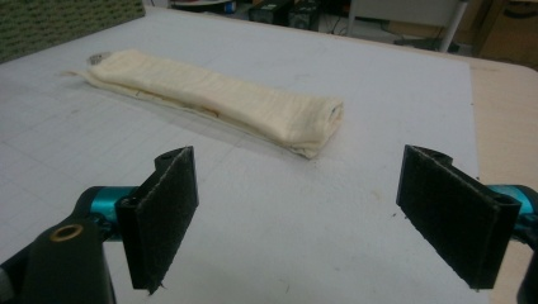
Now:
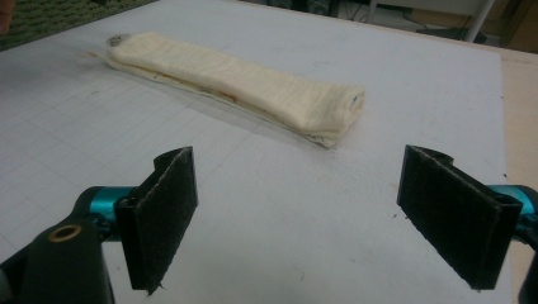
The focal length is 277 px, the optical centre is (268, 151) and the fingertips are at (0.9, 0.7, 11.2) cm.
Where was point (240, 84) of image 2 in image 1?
[222, 99]
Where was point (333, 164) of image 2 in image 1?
[315, 174]
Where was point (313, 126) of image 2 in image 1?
[294, 138]
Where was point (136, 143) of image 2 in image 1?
[118, 161]
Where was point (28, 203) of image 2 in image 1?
[4, 228]
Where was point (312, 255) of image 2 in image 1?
[297, 265]
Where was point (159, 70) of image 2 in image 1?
[141, 87]
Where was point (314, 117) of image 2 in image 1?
[295, 129]
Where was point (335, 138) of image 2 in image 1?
[316, 149]
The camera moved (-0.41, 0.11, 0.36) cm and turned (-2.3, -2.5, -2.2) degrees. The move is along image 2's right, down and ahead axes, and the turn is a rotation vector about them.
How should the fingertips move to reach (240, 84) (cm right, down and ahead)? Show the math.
In image 1: (222, 99)
Lens distortion: small
Corrected for the turn = (222, 99) rotated by (2.3, 2.5, 2.2) degrees = (236, 86)
Shift in x = 236 - 240 = -4 px, too small to triangulate
Depth by eye ~ 26.3 cm
Right of the camera = (x - centre x) * depth / focal length = (240 - 268) * 26.3 / 277 = -2.7 cm
Down from the camera = (y - centre y) * depth / focal length = (84 - 151) * 26.3 / 277 = -6.4 cm
From the fingertips = (right, down, depth) - fingertips = (-2.7, -6.4, 26.3) - (0.9, 0.7, 11.2) = (-3.6, -7.1, 15.1) cm
Between the fingers? no
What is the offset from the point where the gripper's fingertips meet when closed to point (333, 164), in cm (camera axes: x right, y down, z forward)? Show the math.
In image 1: (315, 174)
Lens distortion: small
Corrected for the turn = (315, 174) rotated by (2.3, 2.5, 2.2) degrees = (327, 165)
Shift in x = 327 - 333 = -6 px, too small to triangulate
Depth by eye ~ 22.1 cm
Right of the camera = (x - centre x) * depth / focal length = (333 - 268) * 22.1 / 277 = 5.2 cm
Down from the camera = (y - centre y) * depth / focal length = (164 - 151) * 22.1 / 277 = 1.0 cm
From the fingertips = (right, down, depth) - fingertips = (5.2, 1.0, 22.1) - (0.9, 0.7, 11.2) = (4.3, 0.3, 10.9) cm
Between the fingers? no
